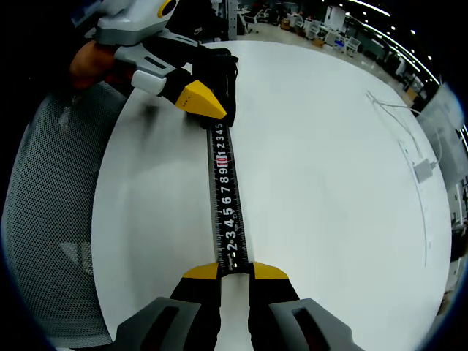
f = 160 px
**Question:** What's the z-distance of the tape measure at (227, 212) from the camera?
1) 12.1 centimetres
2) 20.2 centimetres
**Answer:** 1)

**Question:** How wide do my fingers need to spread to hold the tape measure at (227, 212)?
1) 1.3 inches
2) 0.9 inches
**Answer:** 2)

